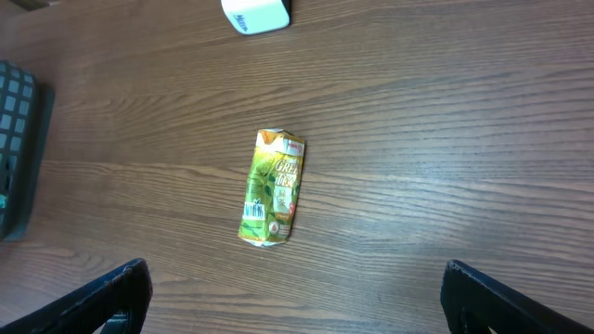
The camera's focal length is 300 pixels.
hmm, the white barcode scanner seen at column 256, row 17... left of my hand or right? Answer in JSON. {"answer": "left"}
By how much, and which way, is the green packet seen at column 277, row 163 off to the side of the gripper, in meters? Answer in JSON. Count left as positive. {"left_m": 0.022}
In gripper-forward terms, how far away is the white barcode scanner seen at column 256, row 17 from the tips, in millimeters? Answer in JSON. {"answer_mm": 405}
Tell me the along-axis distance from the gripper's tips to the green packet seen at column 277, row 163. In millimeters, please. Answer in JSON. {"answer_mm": 253}
